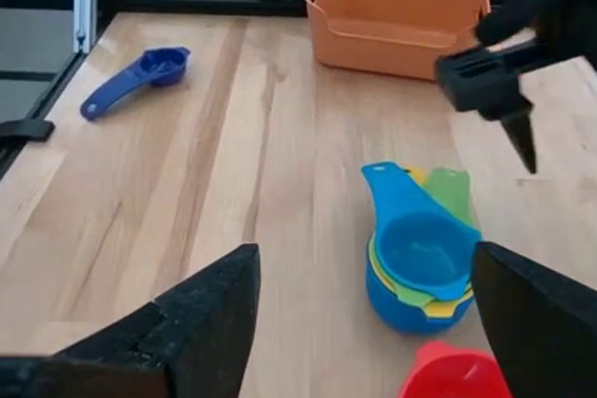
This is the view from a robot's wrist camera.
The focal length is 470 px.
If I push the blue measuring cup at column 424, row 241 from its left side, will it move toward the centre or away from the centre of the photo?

away from the centre

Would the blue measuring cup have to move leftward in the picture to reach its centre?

yes

